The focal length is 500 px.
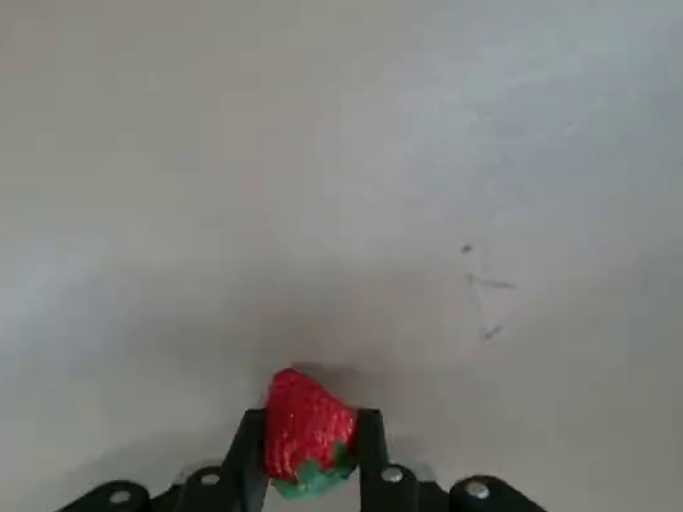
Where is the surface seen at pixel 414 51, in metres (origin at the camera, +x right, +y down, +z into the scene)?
(0.023, -0.064, 0.154)

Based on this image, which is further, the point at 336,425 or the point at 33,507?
the point at 33,507

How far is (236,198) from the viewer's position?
0.157 meters

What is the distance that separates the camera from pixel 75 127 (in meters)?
0.156

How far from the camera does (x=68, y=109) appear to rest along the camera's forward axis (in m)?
0.156

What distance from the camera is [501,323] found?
0.521 feet

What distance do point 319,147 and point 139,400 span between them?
10.1 cm

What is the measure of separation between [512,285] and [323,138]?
0.250 ft

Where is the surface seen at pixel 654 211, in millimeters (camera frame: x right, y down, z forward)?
(100, -14, 156)

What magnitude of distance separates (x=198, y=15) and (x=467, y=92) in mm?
88

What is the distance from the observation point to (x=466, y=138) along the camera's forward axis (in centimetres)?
15.6

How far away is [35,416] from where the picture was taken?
16.2 cm

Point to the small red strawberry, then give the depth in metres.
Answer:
[307, 429], 0.141 metres

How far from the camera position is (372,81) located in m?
0.155

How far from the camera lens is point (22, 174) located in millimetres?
157
